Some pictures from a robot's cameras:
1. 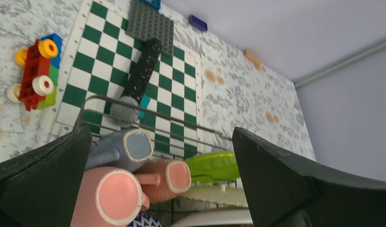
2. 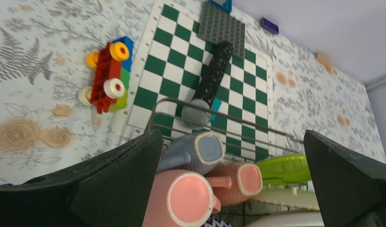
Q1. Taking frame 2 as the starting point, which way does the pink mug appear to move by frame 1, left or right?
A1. Left

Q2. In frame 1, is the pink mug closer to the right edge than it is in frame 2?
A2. No

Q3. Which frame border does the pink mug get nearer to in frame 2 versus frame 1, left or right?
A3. Right

